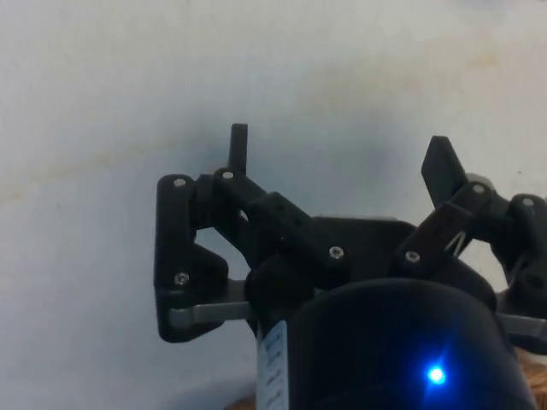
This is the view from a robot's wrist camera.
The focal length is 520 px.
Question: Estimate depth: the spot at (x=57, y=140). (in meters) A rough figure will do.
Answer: Around 0.29 meters.

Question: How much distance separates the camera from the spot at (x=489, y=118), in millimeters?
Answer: Depth: 293 millimeters.

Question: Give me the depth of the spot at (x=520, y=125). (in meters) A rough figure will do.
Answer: It's 0.30 meters away.

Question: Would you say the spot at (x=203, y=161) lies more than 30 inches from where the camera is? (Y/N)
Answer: N

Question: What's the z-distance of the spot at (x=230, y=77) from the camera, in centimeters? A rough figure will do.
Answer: Its depth is about 27 centimeters.

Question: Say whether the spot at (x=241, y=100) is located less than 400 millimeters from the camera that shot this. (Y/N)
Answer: Y

